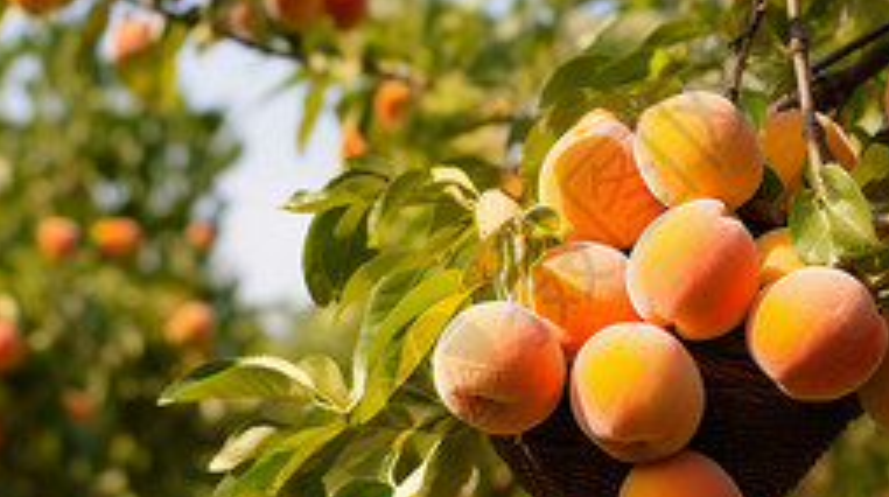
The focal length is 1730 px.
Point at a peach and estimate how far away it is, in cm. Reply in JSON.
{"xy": [817, 334], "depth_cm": 80.0}
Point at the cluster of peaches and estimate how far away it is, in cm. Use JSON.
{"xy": [750, 281], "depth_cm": 84.5}
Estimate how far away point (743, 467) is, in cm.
88.4
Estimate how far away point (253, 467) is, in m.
0.912
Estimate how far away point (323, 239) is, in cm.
103.4
